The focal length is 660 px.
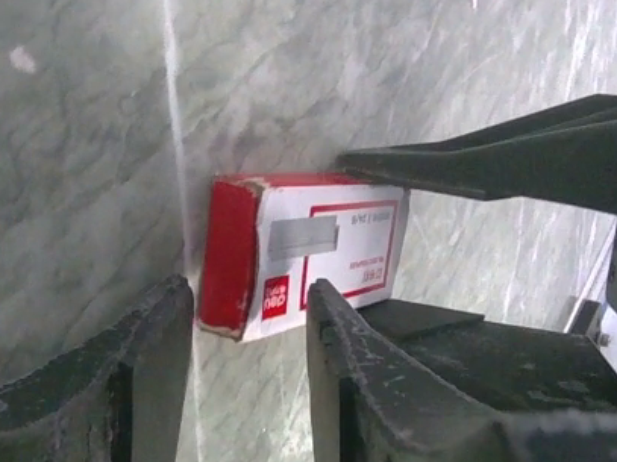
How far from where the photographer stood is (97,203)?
129mm

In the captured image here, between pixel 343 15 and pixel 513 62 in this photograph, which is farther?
pixel 513 62

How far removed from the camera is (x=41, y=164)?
0.117 metres

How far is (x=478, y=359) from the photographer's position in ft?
0.558

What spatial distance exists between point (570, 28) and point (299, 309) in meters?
0.263

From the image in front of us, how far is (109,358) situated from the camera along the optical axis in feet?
0.305

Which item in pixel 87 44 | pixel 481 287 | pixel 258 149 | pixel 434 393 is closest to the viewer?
pixel 434 393

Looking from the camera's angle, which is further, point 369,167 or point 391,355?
point 369,167

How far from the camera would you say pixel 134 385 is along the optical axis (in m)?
0.086

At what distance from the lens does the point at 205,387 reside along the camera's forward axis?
0.167 m

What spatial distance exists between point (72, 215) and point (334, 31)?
3.70 inches

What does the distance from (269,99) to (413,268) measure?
0.363 ft

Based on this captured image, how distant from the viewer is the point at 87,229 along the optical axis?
12.8cm

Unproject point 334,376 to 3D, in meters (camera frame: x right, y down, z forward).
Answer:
(0.003, 0.020, 0.091)

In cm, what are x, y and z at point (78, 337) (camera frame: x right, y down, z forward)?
(-4.7, 2.2, 13.2)

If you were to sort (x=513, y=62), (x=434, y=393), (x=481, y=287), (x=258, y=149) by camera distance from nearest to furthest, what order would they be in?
(x=434, y=393)
(x=258, y=149)
(x=513, y=62)
(x=481, y=287)

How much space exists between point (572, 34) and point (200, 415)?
295mm

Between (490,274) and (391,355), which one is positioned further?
(490,274)

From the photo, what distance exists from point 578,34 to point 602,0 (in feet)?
0.141

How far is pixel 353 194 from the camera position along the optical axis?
0.578 ft

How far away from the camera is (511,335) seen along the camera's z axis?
189 millimetres

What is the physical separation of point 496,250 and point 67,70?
250 mm

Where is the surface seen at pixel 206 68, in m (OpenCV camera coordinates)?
(-0.023, -0.036, 0.145)
